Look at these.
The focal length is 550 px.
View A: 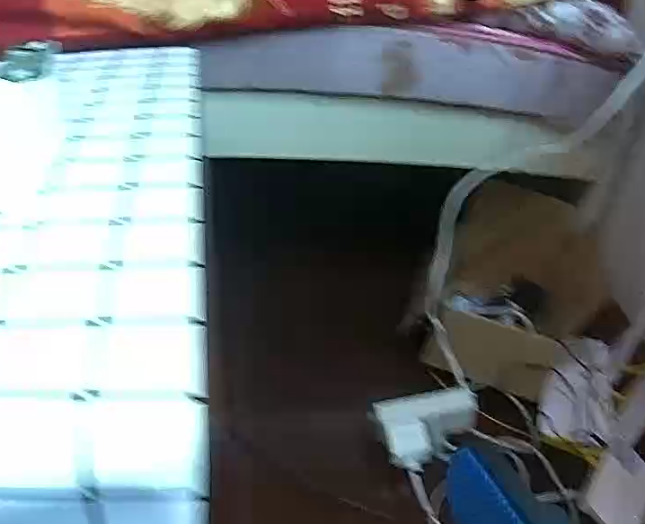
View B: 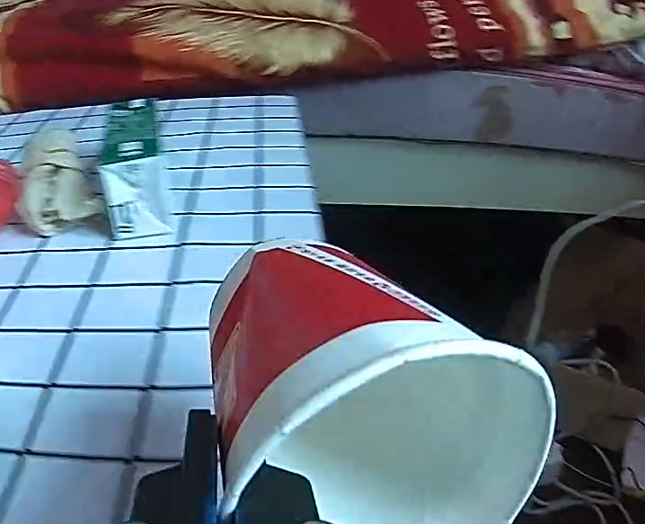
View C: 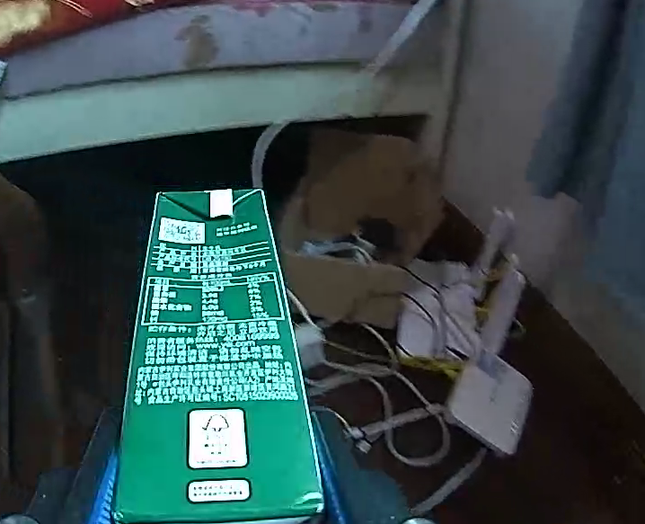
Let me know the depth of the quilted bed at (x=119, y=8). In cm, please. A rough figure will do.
about 65 centimeters

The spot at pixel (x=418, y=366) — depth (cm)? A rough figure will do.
about 79 centimeters

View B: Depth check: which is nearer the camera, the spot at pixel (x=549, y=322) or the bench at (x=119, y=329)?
the bench at (x=119, y=329)

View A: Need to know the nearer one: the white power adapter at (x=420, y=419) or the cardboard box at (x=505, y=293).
the white power adapter

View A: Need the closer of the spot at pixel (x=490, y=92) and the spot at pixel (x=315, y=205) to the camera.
the spot at pixel (x=490, y=92)

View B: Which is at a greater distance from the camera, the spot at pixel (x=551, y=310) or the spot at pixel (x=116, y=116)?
the spot at pixel (x=551, y=310)

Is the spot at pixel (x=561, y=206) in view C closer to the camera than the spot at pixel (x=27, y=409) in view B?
no

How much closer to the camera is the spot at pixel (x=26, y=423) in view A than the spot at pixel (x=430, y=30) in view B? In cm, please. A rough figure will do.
46 centimeters

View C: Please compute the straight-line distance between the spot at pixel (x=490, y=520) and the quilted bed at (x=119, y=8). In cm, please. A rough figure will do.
about 81 centimeters

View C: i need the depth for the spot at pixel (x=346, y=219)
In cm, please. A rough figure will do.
about 103 centimeters

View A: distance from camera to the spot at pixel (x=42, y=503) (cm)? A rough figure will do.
about 16 centimeters

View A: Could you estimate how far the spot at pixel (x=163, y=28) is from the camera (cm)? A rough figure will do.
about 59 centimeters

